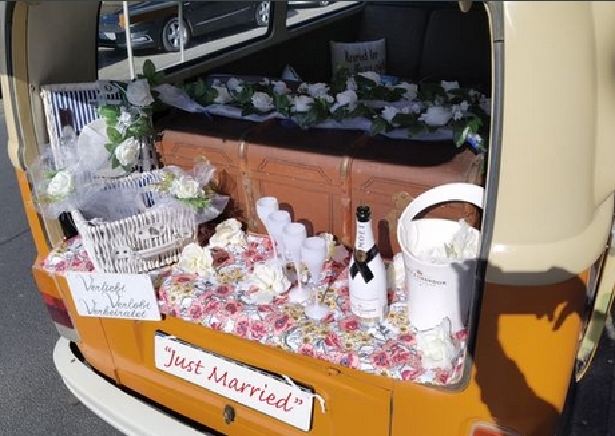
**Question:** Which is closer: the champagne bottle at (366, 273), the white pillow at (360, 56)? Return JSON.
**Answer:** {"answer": "champagne bottle"}

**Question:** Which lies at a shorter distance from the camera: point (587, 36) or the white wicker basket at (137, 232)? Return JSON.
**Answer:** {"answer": "point (587, 36)"}

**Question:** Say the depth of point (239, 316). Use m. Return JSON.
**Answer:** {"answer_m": 2.28}

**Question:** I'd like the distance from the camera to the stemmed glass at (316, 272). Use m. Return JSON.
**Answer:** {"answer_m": 2.29}

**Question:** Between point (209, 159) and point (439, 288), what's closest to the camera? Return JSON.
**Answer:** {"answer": "point (439, 288)"}

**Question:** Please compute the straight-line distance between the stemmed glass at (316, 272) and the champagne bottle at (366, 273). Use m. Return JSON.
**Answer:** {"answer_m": 0.15}

